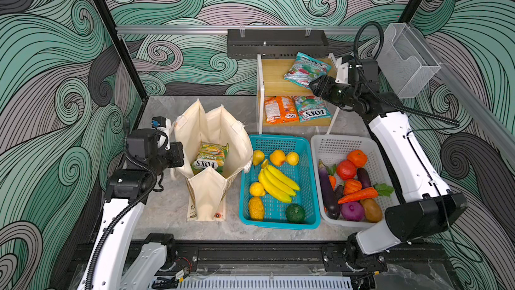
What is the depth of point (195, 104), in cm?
80.8
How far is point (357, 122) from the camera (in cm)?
113.5
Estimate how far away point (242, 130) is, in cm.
78.9
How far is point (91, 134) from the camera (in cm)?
85.8
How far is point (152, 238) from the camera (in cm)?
65.9
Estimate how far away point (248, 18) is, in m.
0.948
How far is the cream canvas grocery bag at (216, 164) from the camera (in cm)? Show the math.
Edge pixels: (209, 107), (222, 221)
Real span ≈ 41.9 cm
Apparent span = √((222 − 209)² + (221 − 107)²) = 115 px
Focal length ≈ 230 px
Distance = focal length × real span / apparent span = 230 × 41.9 / 115 = 83.8 cm
